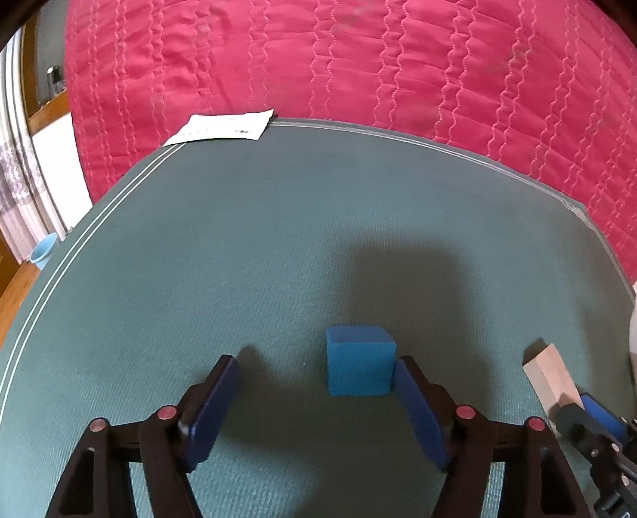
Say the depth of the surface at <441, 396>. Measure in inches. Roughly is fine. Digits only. 3
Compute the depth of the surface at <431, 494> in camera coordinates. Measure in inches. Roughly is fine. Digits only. 3
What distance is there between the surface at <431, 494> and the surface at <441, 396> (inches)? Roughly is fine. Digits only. 2
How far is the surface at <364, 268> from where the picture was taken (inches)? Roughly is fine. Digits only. 7
